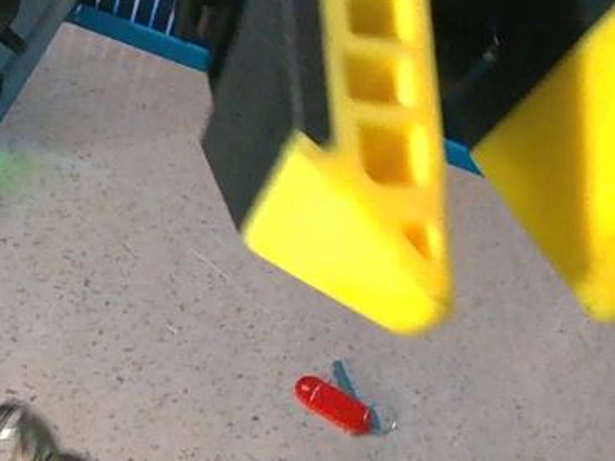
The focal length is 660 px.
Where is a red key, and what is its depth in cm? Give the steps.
Position in the image: (315, 394)
Endpoints: (296, 382), (371, 427)
Size in pixels = √((371 − 296)² + (427 − 382)²) = 87 px
Actual size ≈ 4.9 cm
Depth = focal length × actual size / size in pixels = 660 × 4.9 / 87 = 37.2 cm
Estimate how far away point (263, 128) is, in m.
0.111
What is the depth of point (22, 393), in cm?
30.9
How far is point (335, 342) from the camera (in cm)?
41.8
